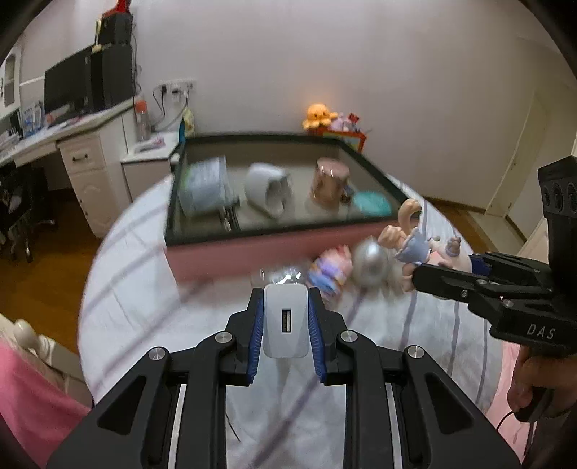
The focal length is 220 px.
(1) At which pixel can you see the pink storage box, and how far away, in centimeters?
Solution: column 224, row 254, 18.2 cm
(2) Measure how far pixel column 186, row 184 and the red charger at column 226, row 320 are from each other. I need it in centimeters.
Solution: not in view
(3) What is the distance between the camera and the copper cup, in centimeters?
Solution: about 28.3 cm
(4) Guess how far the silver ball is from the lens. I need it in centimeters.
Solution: about 19.9 cm
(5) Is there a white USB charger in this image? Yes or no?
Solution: yes
